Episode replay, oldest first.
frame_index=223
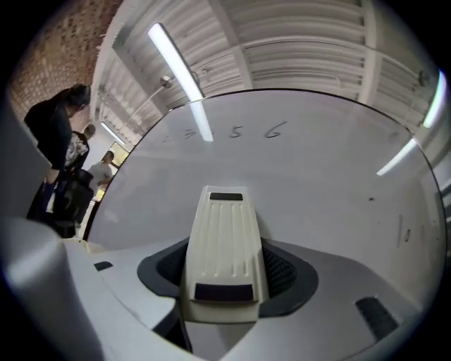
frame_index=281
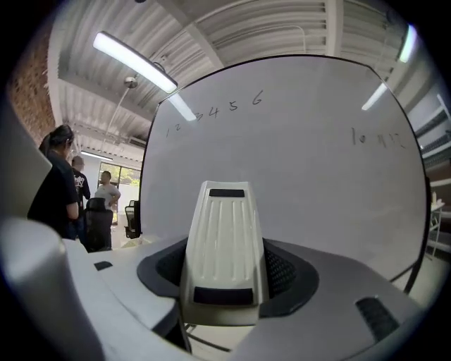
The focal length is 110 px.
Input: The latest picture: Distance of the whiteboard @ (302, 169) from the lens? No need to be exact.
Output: roughly 19 centimeters
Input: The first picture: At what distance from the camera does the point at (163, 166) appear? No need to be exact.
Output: roughly 21 centimeters
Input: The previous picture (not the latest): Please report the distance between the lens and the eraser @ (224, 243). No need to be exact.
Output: roughly 7 centimeters
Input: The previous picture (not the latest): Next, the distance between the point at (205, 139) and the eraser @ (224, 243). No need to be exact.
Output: roughly 20 centimeters
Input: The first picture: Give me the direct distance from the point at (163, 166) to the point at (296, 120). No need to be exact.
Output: roughly 30 centimeters
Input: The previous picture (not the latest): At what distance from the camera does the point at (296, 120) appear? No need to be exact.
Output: roughly 18 centimeters
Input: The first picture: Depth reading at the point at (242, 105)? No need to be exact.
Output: roughly 26 centimeters
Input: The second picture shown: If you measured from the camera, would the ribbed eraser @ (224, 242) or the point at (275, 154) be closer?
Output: the ribbed eraser @ (224, 242)
